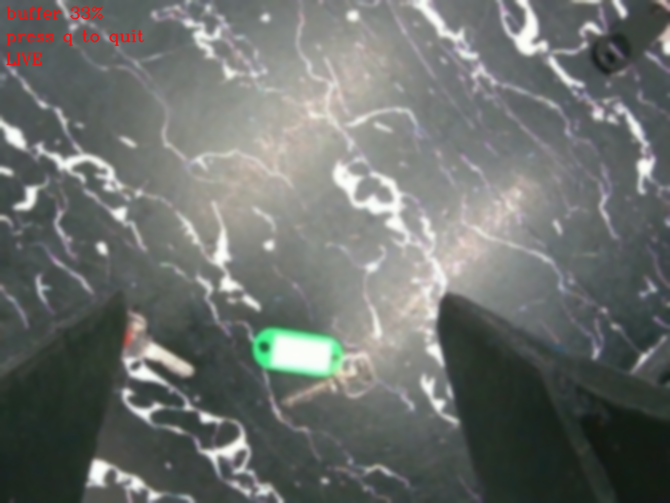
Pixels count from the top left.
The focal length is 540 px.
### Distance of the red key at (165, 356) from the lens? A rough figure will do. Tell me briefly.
I'd estimate 29cm.

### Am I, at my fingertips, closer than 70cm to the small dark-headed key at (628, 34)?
Yes.

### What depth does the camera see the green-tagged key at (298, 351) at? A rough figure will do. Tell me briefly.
The green-tagged key at (298, 351) sits about 29cm away.

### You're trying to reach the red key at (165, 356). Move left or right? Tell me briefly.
Left, judging by the image.

